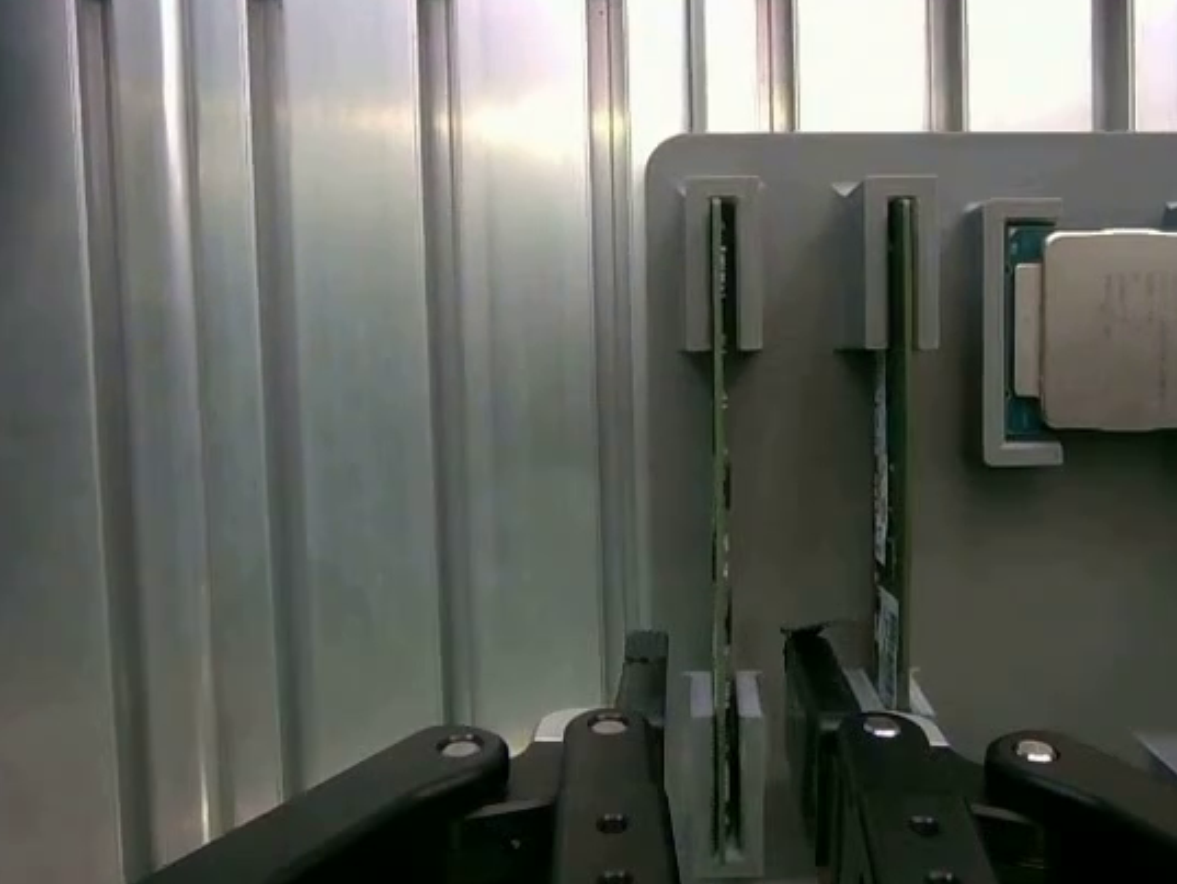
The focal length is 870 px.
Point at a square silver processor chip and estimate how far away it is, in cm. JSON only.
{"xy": [1125, 330], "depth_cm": 18.4}
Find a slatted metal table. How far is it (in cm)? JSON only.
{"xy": [367, 400], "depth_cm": 20.4}
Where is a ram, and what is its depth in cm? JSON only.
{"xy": [722, 510], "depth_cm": 18.3}
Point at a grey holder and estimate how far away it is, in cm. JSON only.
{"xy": [1022, 450], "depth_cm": 18.7}
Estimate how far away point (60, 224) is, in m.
0.201
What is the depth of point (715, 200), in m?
0.172
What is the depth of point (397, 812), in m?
0.086
